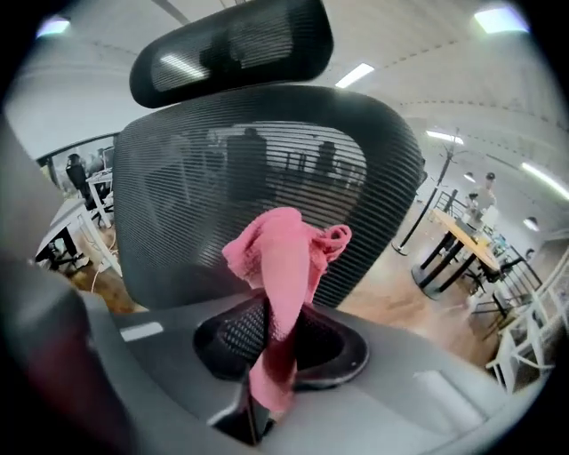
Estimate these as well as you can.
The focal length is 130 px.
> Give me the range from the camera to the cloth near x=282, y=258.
~7.9 cm
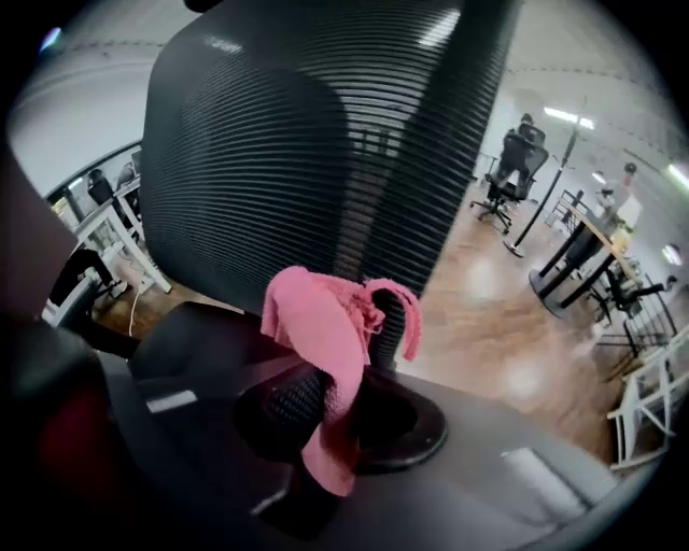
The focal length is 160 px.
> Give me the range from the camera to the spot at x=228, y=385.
~4.7 cm
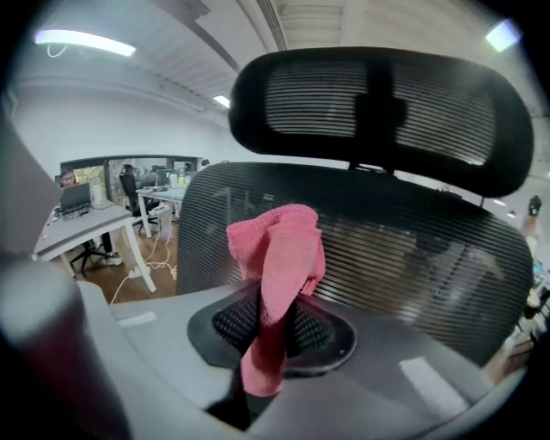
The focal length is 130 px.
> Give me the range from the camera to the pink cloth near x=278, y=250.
~8.4 cm
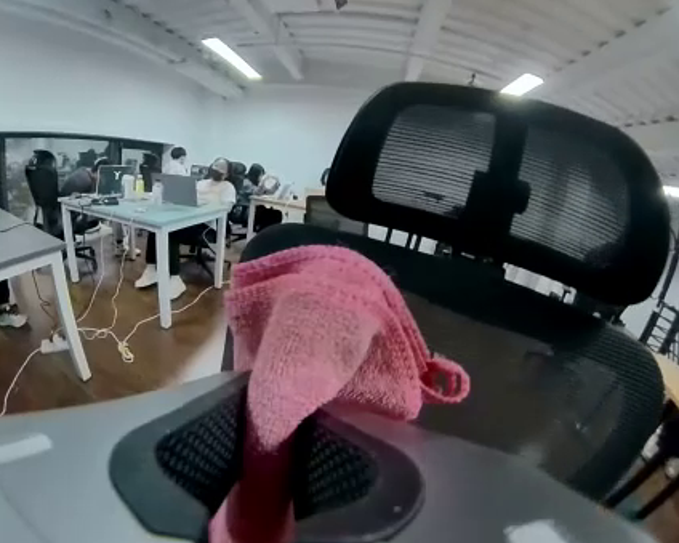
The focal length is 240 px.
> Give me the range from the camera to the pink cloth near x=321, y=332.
~8.1 cm
